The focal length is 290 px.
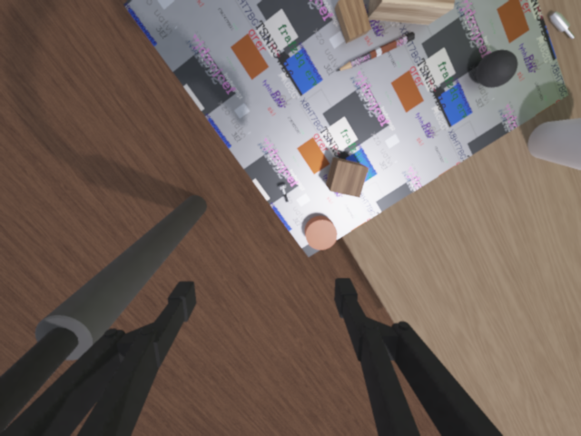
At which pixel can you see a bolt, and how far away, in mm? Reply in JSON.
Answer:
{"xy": [283, 192], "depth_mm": 421}

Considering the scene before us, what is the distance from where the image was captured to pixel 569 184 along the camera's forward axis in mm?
441

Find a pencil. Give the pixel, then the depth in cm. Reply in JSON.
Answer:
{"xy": [379, 51], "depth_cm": 36.7}

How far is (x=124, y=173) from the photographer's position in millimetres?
1174

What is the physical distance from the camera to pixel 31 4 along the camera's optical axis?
98.6 centimetres

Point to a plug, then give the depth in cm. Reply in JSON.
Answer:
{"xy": [561, 23], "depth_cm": 36.3}

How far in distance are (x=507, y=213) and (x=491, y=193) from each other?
4.6cm

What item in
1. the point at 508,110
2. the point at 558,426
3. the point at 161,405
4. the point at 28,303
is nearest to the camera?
the point at 508,110

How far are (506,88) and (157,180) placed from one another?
1.152 m

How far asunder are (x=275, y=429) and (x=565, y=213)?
1.781 meters

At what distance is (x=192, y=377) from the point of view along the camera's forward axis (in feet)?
4.977

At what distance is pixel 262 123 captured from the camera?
39.8 cm

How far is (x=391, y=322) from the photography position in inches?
57.06

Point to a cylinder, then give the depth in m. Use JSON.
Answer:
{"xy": [320, 232], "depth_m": 0.430}

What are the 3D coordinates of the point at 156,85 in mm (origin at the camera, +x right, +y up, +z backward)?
(-496, 490, -1077)

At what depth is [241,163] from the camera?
1.358 feet

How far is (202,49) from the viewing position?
14.47 inches

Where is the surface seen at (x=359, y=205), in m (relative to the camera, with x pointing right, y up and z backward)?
(0.104, 0.019, -0.440)

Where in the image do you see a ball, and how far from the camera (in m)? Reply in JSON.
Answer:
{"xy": [497, 68], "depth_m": 0.350}

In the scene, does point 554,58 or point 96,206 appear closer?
point 554,58

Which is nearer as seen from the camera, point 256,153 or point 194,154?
point 256,153

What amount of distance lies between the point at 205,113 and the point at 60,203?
117.2 cm

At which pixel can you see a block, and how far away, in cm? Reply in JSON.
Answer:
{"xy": [347, 177], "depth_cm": 38.3}
